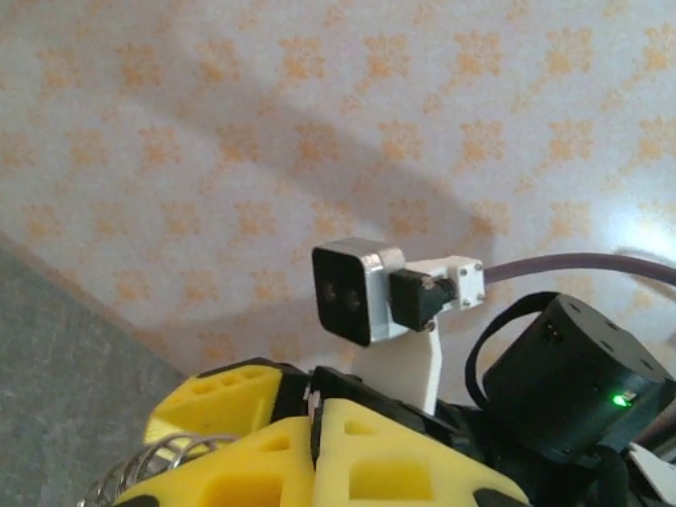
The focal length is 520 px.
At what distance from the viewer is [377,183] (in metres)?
0.62

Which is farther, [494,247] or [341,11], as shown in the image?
[494,247]

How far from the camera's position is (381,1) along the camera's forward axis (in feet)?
1.76

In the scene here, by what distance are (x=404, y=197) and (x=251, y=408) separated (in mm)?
437

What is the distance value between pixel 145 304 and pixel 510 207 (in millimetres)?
485

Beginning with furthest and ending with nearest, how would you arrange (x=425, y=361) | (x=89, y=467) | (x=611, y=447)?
(x=89, y=467) → (x=611, y=447) → (x=425, y=361)

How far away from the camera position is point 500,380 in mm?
262

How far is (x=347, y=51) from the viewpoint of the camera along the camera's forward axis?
55.9 centimetres

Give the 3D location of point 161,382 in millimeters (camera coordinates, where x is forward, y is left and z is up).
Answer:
(646, 221, -162)

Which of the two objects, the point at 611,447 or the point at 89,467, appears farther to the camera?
the point at 89,467

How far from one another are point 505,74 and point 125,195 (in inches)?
18.37

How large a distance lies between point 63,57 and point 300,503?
0.65m

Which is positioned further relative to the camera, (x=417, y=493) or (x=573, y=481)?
(x=573, y=481)

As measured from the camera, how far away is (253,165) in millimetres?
615

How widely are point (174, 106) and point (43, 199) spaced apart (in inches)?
8.67

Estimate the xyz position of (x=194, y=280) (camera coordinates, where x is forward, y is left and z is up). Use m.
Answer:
(0.679, 0.189, -0.036)

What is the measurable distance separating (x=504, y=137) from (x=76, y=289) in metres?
0.58

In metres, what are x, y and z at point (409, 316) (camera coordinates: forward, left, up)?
(0.217, -0.029, -0.026)

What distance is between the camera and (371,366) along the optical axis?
0.811 feet

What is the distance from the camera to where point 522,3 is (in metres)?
0.53

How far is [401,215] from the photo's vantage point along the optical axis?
63.0 centimetres

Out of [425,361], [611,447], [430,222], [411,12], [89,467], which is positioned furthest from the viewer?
[430,222]

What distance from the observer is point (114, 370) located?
23.93 inches
